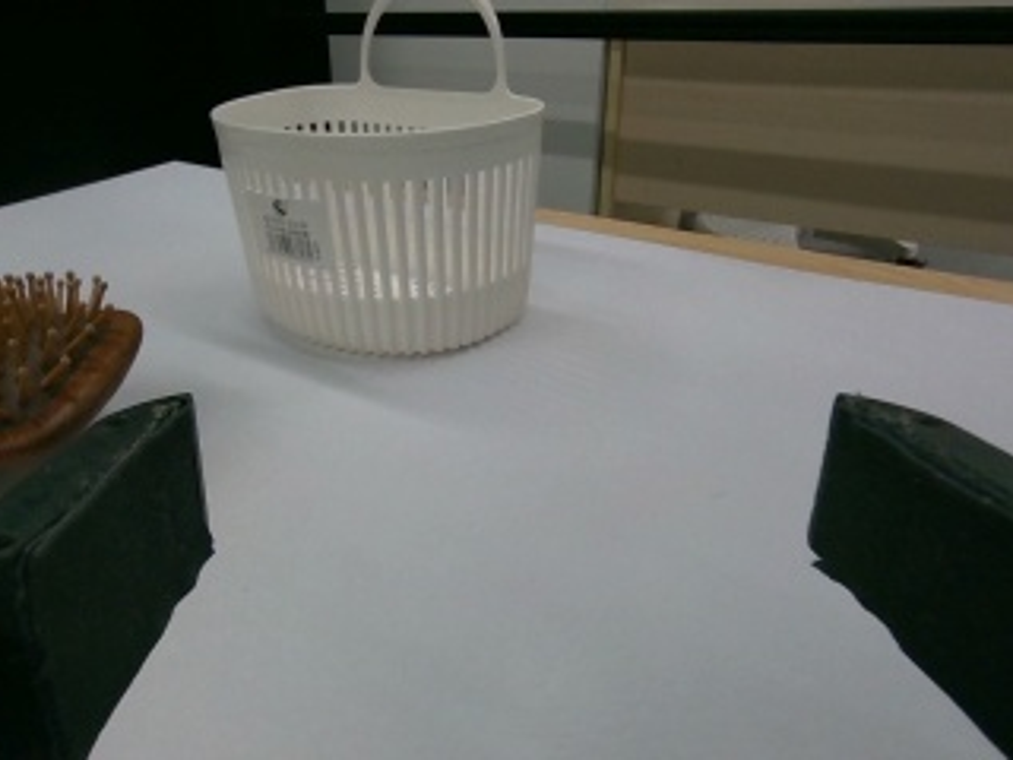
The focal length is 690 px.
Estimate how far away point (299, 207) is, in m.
0.286
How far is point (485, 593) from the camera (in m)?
0.196
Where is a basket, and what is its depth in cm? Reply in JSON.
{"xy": [384, 175], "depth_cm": 26.9}
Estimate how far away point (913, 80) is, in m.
1.140
